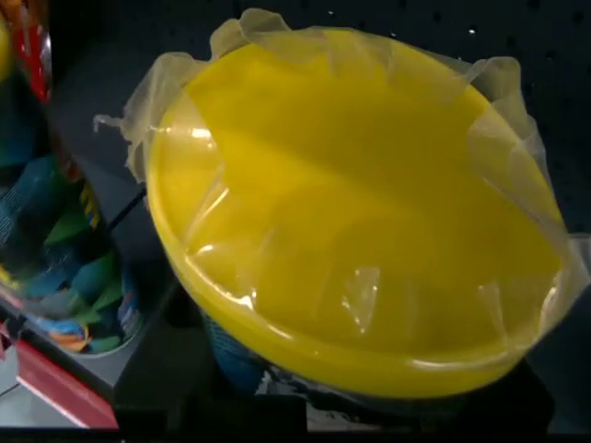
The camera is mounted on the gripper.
(1) Check: the spot at pixel (x=156, y=281) nearer than 13 centimeters to camera?
Solution: no
(2) The spot at pixel (x=37, y=249) or the spot at pixel (x=538, y=86), which one's closer? Reply in plain English.
Solution: Looking at the spot at pixel (x=538, y=86) and the spot at pixel (x=37, y=249), what sits nearer the lens is the spot at pixel (x=37, y=249).
(3) What's the distance to the spot at pixel (x=419, y=30) from the camera position? Reply in plain English.
Solution: The range from the camera to the spot at pixel (x=419, y=30) is 29.9 centimeters.
(4) Distance between the spot at pixel (x=538, y=86) and the spot at pixel (x=156, y=281) please
Reply in plain English.
Solution: As the crow flies, the spot at pixel (x=538, y=86) to the spot at pixel (x=156, y=281) is 30.5 centimeters.
(5) Tell me if the spot at pixel (x=40, y=209) is nearer to the camera than 8 centimeters.
Solution: no
(6) does the spot at pixel (x=431, y=47) exceed 70 centimeters in distance from the camera
Solution: no
(7) How far does the camera sit from the spot at pixel (x=78, y=300)? Reply in plain English.
Solution: From the viewpoint of this photo, the spot at pixel (x=78, y=300) is 19.5 centimeters away.
